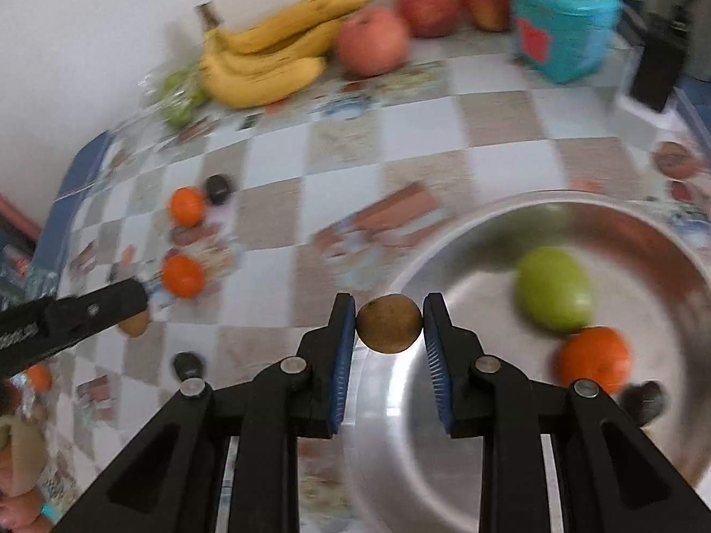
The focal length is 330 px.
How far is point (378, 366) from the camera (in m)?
0.167
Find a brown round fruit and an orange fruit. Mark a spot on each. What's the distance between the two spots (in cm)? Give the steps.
Brown round fruit: pixel (388, 320), depth ≈ 11.4 cm
Orange fruit: pixel (597, 355), depth ≈ 12.6 cm
Gap in the image plane ≈ 10.6 cm
Depth gap = 12.6 − 11.4 = 1.2 cm
Distance = √(gap in the image plane² + depth gap²) = √(10.6² + 1.2²) = 10.7 cm
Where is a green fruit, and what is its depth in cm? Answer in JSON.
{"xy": [555, 294], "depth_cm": 14.9}
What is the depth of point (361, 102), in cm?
29.4
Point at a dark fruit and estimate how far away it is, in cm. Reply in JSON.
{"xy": [636, 405], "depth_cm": 11.8}
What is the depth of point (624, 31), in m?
0.271
